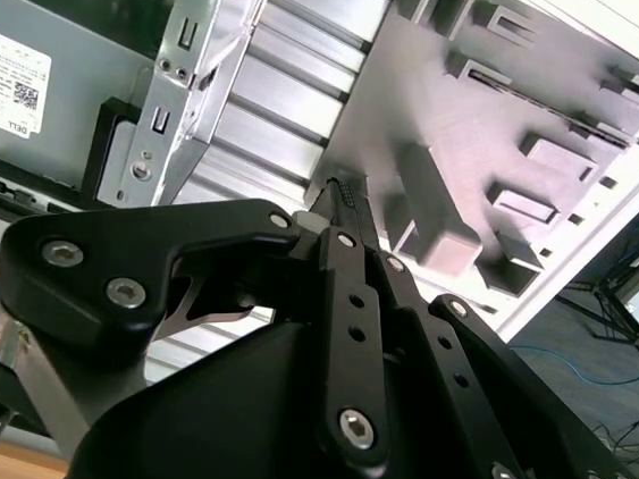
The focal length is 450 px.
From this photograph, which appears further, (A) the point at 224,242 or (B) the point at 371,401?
(A) the point at 224,242

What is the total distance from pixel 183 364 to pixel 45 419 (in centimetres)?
46.6

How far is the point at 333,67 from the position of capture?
0.34 meters

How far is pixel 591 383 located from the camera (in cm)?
171.2

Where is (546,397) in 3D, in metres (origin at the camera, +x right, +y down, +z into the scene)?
(0.051, 0.035, 0.101)

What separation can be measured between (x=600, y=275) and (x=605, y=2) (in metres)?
1.31

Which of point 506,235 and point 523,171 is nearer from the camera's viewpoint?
point 523,171

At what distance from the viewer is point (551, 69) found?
1.083ft

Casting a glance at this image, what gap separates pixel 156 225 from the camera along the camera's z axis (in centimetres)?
9.3

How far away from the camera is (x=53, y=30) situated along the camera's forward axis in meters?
0.18

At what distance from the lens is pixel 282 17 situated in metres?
0.32

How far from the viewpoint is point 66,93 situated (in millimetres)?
195

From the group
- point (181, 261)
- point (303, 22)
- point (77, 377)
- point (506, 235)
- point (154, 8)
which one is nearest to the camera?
point (77, 377)

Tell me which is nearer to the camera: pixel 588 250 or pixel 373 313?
pixel 373 313

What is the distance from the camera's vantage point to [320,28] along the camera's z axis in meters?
0.33

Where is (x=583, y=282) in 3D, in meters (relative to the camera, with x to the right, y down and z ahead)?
(0.811, 0.131, 1.389)

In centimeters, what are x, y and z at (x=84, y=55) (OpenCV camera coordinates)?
(-10.0, -7.8, 18.7)

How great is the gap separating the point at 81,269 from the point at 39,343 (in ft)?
0.04

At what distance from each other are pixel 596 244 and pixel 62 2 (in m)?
0.44

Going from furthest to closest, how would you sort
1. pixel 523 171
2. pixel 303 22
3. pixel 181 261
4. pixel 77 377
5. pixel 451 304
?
pixel 523 171, pixel 303 22, pixel 451 304, pixel 181 261, pixel 77 377

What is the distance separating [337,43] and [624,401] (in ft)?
6.62

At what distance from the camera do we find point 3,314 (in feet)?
0.25

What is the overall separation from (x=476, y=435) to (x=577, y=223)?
39.5cm
